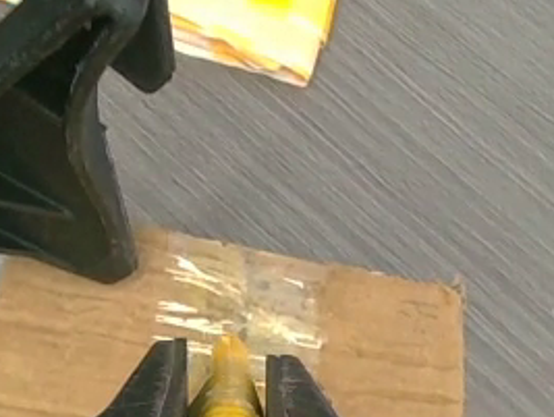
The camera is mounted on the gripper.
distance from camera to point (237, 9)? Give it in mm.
That's 498 millimetres.
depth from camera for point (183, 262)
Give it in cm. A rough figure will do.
Close to 25 centimetres.
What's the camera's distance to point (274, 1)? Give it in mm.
About 506 millimetres from the camera.
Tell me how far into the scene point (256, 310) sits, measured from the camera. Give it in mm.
Looks like 251 millimetres.
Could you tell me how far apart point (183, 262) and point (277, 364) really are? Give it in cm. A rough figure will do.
Roughly 12 centimetres in a straight line.
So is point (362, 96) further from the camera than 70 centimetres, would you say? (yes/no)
No
